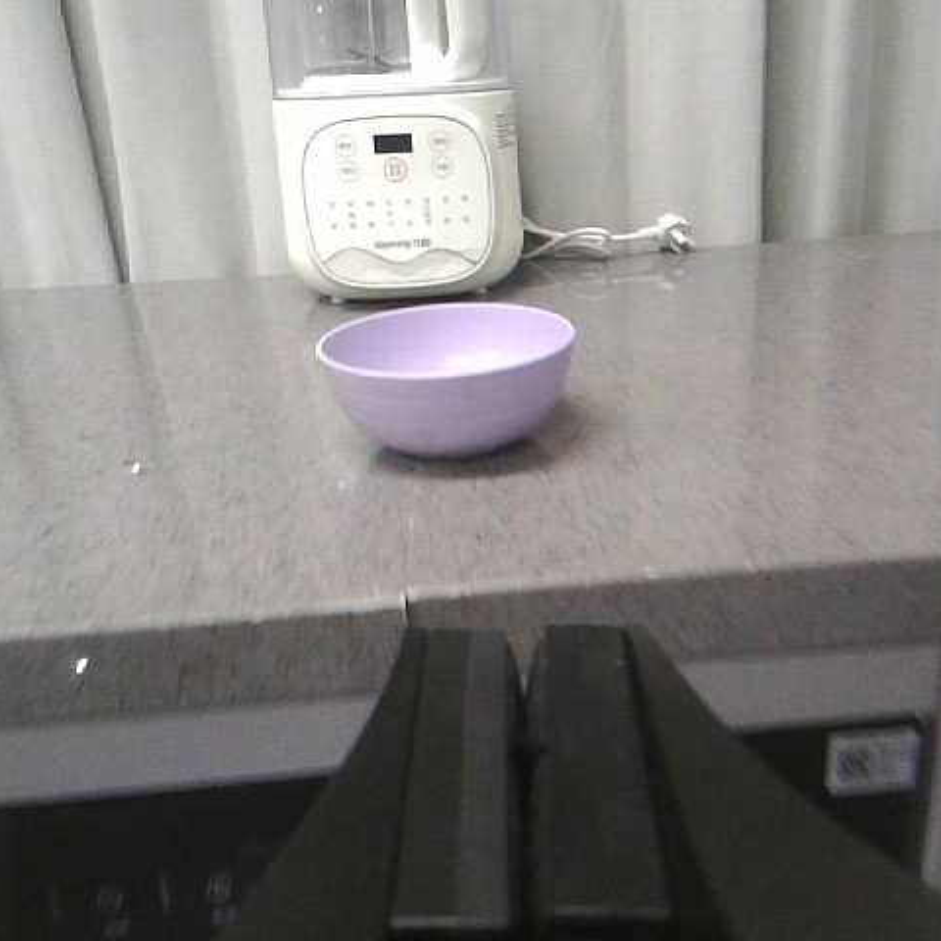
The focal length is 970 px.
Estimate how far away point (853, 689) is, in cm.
42.1
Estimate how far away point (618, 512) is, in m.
0.43
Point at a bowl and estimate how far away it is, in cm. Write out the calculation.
Location: (438, 381)
Opposite edges: (328, 379), (563, 379)
Size in pixels = 563 - 328 = 235 px
Real size ≈ 11.5 cm
Distance = focal length × real size / size in pixels = 970 × 11.5 / 235 = 47.5 cm
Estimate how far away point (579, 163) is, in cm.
95.8
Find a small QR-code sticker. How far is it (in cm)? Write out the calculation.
Location: (869, 759)
Opposite edges: (826, 761), (918, 761)
Size in pixels = 918 - 826 = 92 px
Real size ≈ 4.2 cm
Distance = focal length × real size / size in pixels = 970 × 4.2 / 92 = 44.3 cm
